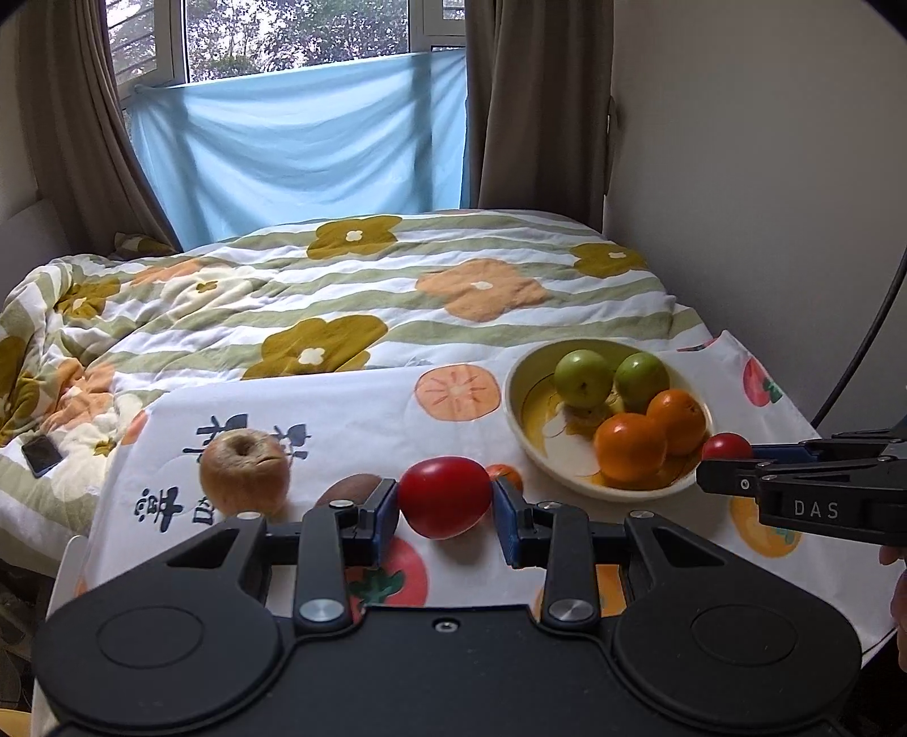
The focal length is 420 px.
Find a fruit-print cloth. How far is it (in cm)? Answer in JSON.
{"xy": [379, 423], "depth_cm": 38.4}
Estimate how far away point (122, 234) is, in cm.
127.5
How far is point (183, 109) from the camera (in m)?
1.090
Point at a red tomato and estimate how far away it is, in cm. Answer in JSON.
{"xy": [442, 495], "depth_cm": 13.6}
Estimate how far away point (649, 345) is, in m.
0.776
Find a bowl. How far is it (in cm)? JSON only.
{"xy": [537, 413], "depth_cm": 38.4}
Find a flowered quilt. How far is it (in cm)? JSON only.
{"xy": [99, 336], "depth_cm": 80.7}
